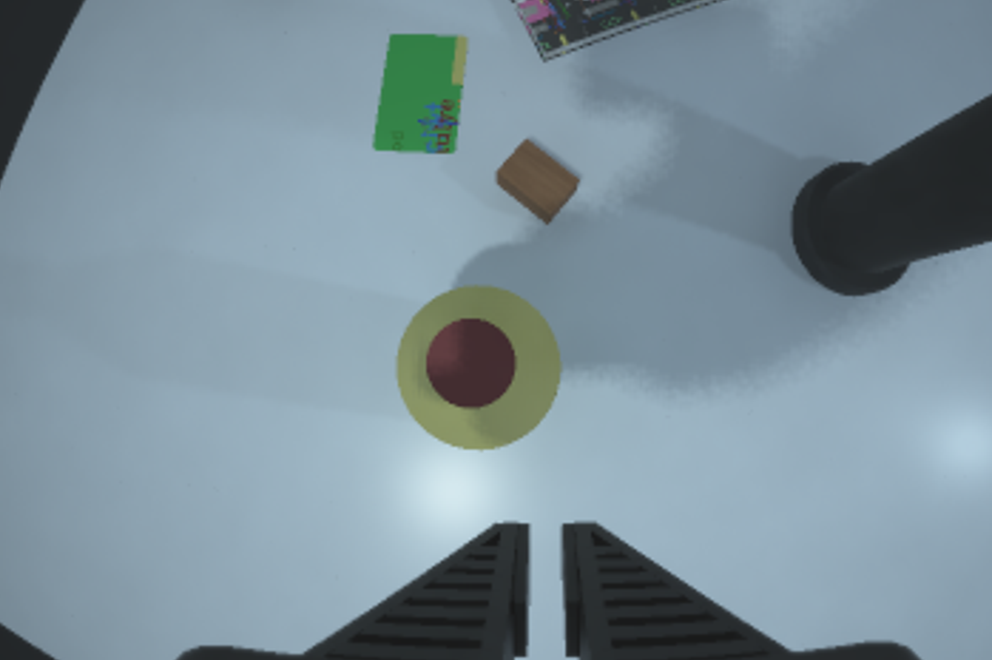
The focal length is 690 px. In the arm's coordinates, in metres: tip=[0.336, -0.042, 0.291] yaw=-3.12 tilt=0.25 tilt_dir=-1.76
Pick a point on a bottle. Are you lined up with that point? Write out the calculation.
Bottle: pixel (478, 368)
Going straight down, the gripper lands at: (520, 440)
Gap right in the picture ≈ -0.017 m
Gap up in the picture ≈ 0.039 m
Picture right, in the arm's axes = (cos(yaw), sin(yaw)) = (cos(-3.12), sin(-3.12)) = (-1.000, -0.022)
Picture up, in the arm's axes = (-sin(yaw), cos(yaw)) = (0.022, -1.000)
Move = gap right * picture right + gap up * picture up = -0.017 * (-1.000, -0.022) + 0.039 * (0.022, -1.000) = (0.018, -0.039) m
Goal = tip + move = (0.336, -0.042) + (0.018, -0.039) = (0.354, -0.081) m
Distance to move = sqrt(0.018^2 + (-0.039)^2) = 0.043 m
Lined up (within 0.02 m)? 0.043 >= 0.02, so no
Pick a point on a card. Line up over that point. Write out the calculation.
Card: pixel (422, 95)
Going straight down, the gripper lands at: (520, 440)
Gap right in the picture ≈ -0.064 m
Gap up in the picture ≈ 0.220 m
Picture right, in the arm's axes = (cos(yaw), sin(yaw)) = (cos(-3.12), sin(-3.12)) = (-1.000, -0.022)
Picture up, in the arm's axes = (-sin(yaw), cos(yaw)) = (0.022, -1.000)
Move = gap right * picture right + gap up * picture up = -0.064 * (-1.000, -0.022) + 0.220 * (0.022, -1.000) = (0.069, -0.219) m
Goal = tip + move = (0.336, -0.042) + (0.069, -0.219) = (0.405, -0.261) m
Distance to move = sqrt(0.069^2 + (-0.219)^2) = 0.230 m
Lined up already (within 0.02 m)? 0.230 >= 0.02, so no
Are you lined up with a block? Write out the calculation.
Block: pixel (535, 180)
Going straight down, the gripper lands at: (520, 440)
Gap right in the picture ≈ 0.009 m
Gap up in the picture ≈ 0.153 m
Picture right, in the arm's axes = (cos(yaw), sin(yaw)) = (cos(-3.12), sin(-3.12)) = (-1.000, -0.022)
Picture up, in the arm's axes = (-sin(yaw), cos(yaw)) = (0.022, -1.000)
Move = gap right * picture right + gap up * picture up = 0.009 * (-1.000, -0.022) + 0.153 * (0.022, -1.000) = (-0.006, -0.153) m
Goal = tip + move = (0.336, -0.042) + (-0.006, -0.153) = (0.330, -0.195) m
Distance to move = sqrt((-0.006)^2 + (-0.153)^2) = 0.153 m
Lined up (within 0.02 m)? 0.153 >= 0.02, so no
